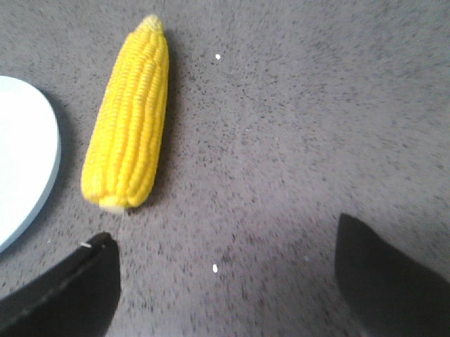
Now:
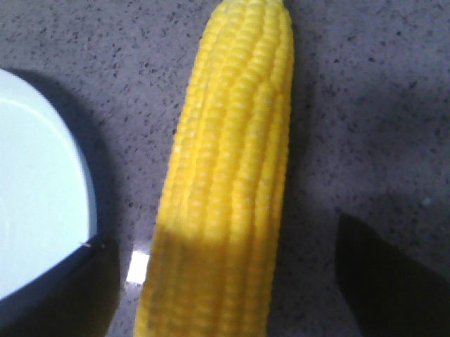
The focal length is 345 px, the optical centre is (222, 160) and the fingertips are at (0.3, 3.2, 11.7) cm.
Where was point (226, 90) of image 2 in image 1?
[131, 61]
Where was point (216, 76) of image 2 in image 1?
[126, 57]
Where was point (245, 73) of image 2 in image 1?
[140, 55]
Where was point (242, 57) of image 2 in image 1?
[138, 49]
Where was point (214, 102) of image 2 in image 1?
[125, 67]
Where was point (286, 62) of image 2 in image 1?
[162, 55]
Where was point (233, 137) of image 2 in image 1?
[133, 78]
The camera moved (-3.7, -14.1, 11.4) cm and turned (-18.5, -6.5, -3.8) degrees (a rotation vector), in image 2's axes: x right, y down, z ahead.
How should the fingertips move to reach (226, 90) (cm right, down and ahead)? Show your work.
In image 1: (131, 61)
Lens distortion: small
Corrected for the turn = (131, 61) rotated by (18.5, 6.5, 3.8) degrees = (172, -79)
Disparity in y = -79 - 90 = -169 px
Pixels from centre = -79 - 160 = -239 px
Depth = (focal length * move down - pixels from centre * move ahead) / disparity = (345 * (-14.1) - (-239) * 11.4) / (-169) = (-4864.5 - (-2724.6)) / (-169) = -2139.9 / (-169) = 12.7 cm
Right of the camera = (x - centre x) * depth / focal length = (226 - 222) * 12.7 / 345 = 0.1 cm
Down from the camera = (y - centre y) * depth / focal length = (90 - 160) * 12.7 / 345 = -2.6 cm
From the fingertips = (right, down, depth) - fingertips = (0.1, -2.6, 12.7) - (0.3, 3.2, 11.7) = (-0.2, -5.8, 1.0) cm
Between the fingers? no
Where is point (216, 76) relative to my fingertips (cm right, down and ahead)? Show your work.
In image 1: (126, 57)
Lens distortion: small
Corrected for the turn = (126, 57) rotated by (18.5, 6.5, 3.8) degrees = (167, -84)
Disparity in y = -84 - 76 = -160 px
Pixels from centre = -84 - 160 = -244 px
Depth = (focal length * move down - pixels from centre * move ahead) / disparity = (345 * (-14.1) - (-244) * 11.4) / (-160) = (-4864.5 - (-2781.6)) / (-160) = -2082.9 / (-160) = 13.0 cm
Right of the camera = (x - centre x) * depth / focal length = (216 - 222) * 13.0 / 345 = -0.2 cm
Down from the camera = (y - centre y) * depth / focal length = (76 - 160) * 13.0 / 345 = -3.2 cm
From the fingertips = (right, down, depth) - fingertips = (-0.2, -3.2, 13.0) - (0.3, 3.2, 11.7) = (-0.5, -6.4, 1.3) cm
Between the fingers? no
